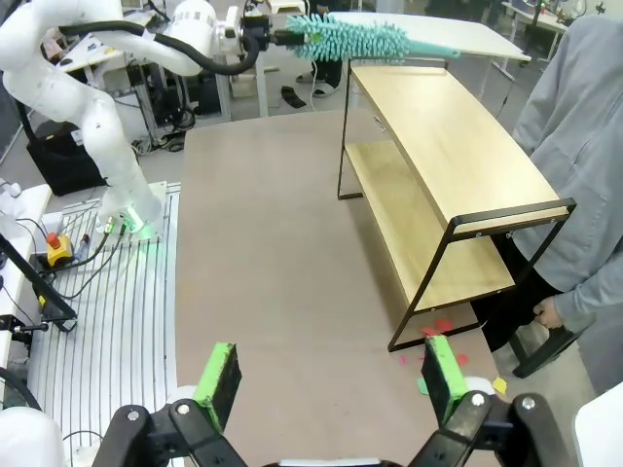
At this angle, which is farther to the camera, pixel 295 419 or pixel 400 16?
pixel 400 16

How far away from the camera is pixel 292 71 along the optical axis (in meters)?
3.034

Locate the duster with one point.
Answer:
(355, 38)

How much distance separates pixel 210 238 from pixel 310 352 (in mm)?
347

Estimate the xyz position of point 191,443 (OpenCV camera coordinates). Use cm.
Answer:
(-3.2, 5.4, 8.0)

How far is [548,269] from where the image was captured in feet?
2.291

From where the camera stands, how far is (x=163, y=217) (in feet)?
3.285

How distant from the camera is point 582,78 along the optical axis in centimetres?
49.5

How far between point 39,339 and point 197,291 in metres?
0.543

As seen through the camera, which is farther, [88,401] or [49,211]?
[49,211]

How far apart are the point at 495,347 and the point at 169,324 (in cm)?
105.2

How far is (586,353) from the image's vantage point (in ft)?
4.434

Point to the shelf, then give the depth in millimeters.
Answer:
(447,157), 430 millimeters

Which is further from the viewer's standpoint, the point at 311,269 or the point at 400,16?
the point at 400,16

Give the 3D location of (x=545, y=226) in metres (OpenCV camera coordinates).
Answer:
(0.526, -0.034, 0.662)

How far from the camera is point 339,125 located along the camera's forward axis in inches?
41.14

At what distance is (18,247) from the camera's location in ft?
2.625

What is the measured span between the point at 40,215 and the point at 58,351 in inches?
17.78

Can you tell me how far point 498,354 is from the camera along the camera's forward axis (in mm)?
1406
